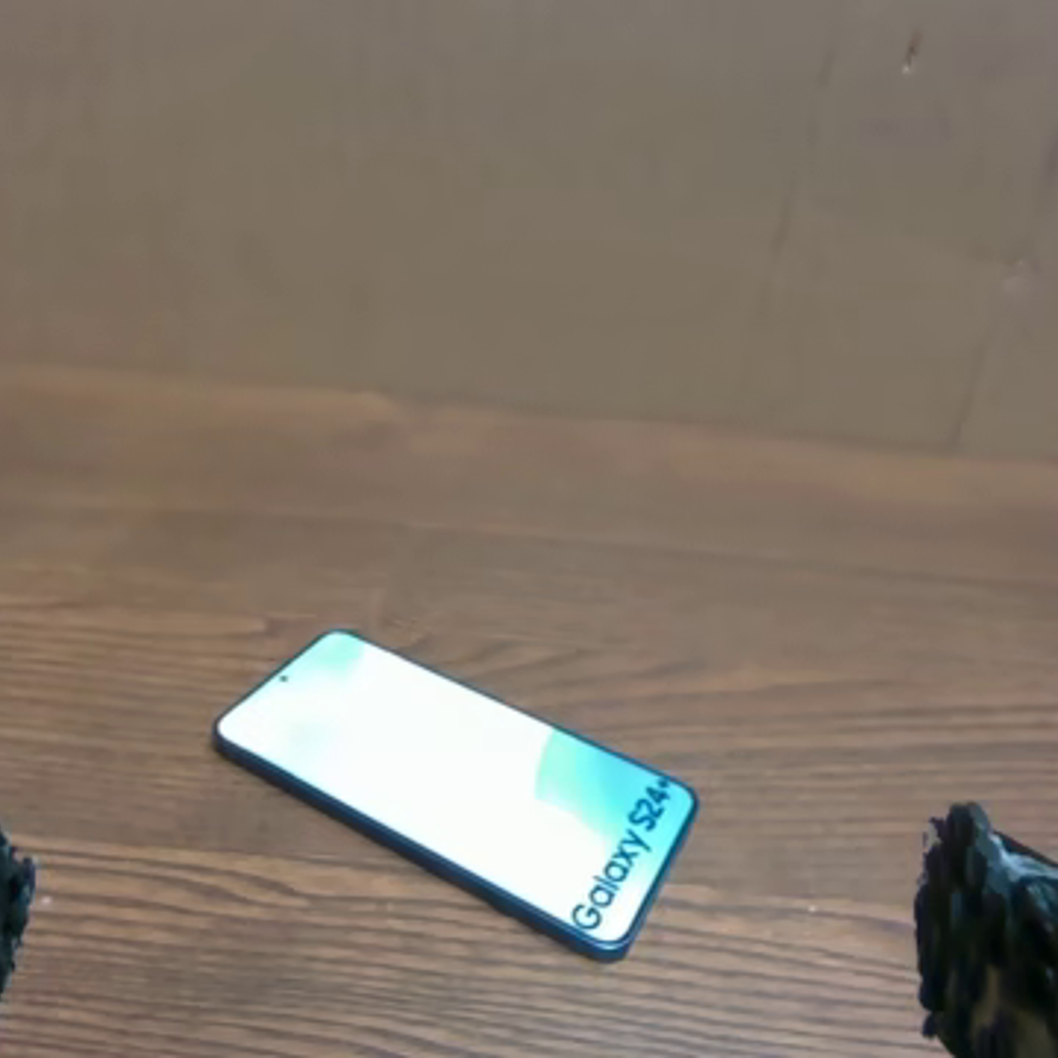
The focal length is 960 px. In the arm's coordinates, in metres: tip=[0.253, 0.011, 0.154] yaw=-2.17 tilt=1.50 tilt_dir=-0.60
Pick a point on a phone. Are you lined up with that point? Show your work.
Phone: at (536, 818)
Where the gripper would land if it went straight down: below the image
Error right in the image ≈ 0.034 m
Error up in the image ≈ 0.154 m
Image right, in the arm's axes = (cos(yaw), sin(yaw)) = (cos(-2.17), sin(-2.17)) = (-0.564, -0.826)
Image up, in the arm's axes = (-sin(yaw), cos(yaw)) = (0.826, -0.564)
Move = error right × image right + error up × image up = 0.034 × (-0.564, -0.826) + 0.154 × (0.826, -0.564) = (0.108, -0.115) m
Target = tip + move = (0.253, 0.011) + (0.108, -0.115) = (0.361, -0.104) m
Distance to move = √(0.108² + (-0.115)²) = 0.158 m
Lined up (within 0.02 m)? 0.158 ≥ 0.02, so no
